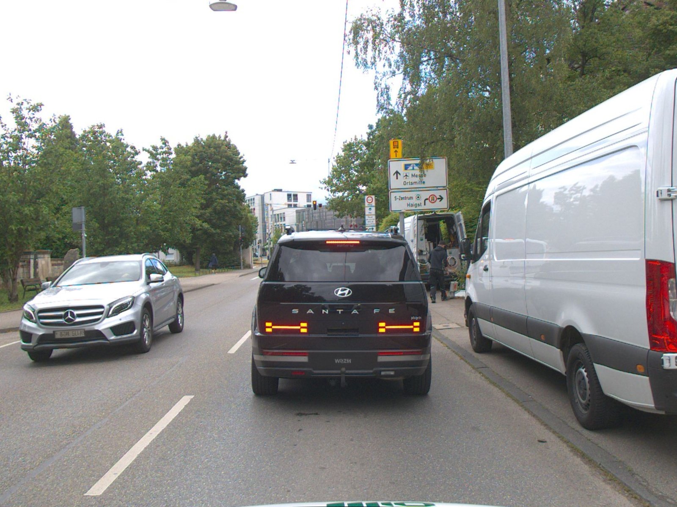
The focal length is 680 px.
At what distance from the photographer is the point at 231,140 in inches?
2433

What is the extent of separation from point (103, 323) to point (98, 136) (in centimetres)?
2285

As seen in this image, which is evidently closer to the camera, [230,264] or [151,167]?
[151,167]

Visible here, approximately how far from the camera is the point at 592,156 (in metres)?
5.59

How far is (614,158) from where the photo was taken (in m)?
5.19

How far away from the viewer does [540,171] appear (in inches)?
276

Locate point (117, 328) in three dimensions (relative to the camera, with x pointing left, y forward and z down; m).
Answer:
(3.38, 10.50, 1.09)

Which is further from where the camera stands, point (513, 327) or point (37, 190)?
point (37, 190)

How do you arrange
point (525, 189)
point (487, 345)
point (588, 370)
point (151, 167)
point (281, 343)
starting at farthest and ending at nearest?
point (151, 167)
point (487, 345)
point (525, 189)
point (281, 343)
point (588, 370)

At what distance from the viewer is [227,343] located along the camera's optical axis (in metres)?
11.4

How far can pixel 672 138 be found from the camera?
4425 mm

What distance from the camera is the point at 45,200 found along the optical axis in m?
22.2

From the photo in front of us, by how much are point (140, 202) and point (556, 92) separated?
2126 cm

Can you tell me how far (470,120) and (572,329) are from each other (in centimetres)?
1549

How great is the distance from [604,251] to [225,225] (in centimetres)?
5525

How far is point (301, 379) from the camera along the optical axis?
283 inches

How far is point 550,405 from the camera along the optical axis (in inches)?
260

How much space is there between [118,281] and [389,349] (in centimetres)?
677

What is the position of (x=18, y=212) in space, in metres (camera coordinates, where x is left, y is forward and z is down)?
(10.73, 23.00, -1.31)

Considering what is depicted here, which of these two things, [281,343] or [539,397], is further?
[539,397]

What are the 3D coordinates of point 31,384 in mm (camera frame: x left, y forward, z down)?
(3843, 8586, 1558)

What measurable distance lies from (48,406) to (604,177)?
5695mm

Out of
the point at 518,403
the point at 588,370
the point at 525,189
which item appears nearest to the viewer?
the point at 588,370
